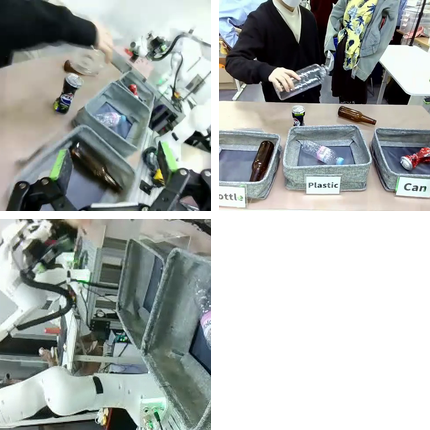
Q: Is the spot at pixel <79, 315> in front of the spot at pixel <133, 383>, as seen from the camera?
A: No.
Q: Is the spot at pixel <132, 258> in front of the spot at pixel <175, 340>, as seen from the camera?
A: No.
Q: Is the spot at pixel <166, 348> in front of the spot at pixel <202, 222>, as seen from the camera?
A: No.
Q: distance camera the spot at pixel <78, 329>
A: 278.7 cm.
Q: Please compute the straight-line distance between the spot at pixel <175, 340> and the spot at pixel <132, 258>.
A: 34.5 cm.
